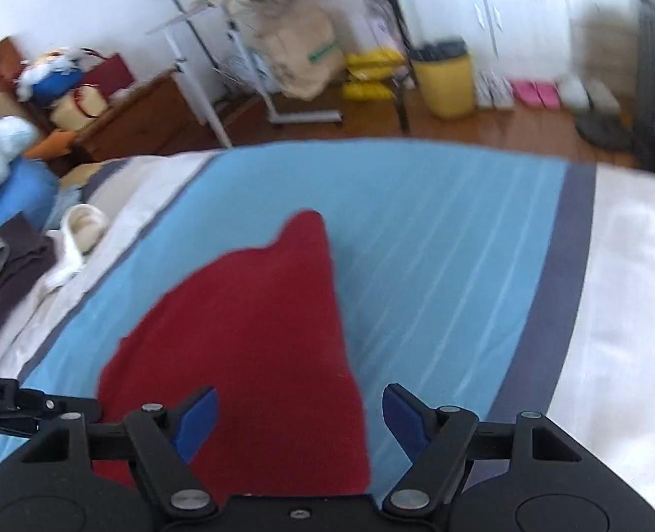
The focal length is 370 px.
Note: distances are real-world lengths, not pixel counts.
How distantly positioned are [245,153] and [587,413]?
0.520 m

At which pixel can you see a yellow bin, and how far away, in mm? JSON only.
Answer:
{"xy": [446, 80], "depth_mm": 1179}

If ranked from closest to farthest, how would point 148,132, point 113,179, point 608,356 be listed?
point 608,356 < point 113,179 < point 148,132

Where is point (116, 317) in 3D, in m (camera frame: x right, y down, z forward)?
(-0.238, 0.053, 0.374)

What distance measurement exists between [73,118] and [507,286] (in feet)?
4.544

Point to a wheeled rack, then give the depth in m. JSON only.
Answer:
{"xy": [249, 63], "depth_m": 1.448}

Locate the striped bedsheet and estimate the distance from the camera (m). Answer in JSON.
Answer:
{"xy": [454, 242], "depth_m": 0.287}

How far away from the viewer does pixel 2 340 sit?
0.409 meters

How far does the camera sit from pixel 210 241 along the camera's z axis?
402mm

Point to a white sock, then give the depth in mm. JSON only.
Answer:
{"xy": [82, 229], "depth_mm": 516}

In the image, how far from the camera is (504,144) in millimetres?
1107

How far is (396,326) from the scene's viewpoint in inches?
9.94

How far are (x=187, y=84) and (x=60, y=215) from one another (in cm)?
79.0

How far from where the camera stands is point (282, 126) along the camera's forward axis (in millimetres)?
1669

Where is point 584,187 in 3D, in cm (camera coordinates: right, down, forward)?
(22.3, -7.5, 26.5)

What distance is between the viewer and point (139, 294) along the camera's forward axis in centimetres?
38.4

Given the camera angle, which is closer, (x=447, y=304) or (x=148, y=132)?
(x=447, y=304)

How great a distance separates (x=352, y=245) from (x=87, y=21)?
1708mm

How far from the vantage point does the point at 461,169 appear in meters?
0.345

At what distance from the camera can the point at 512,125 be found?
1.163 m

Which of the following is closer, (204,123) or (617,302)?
(617,302)
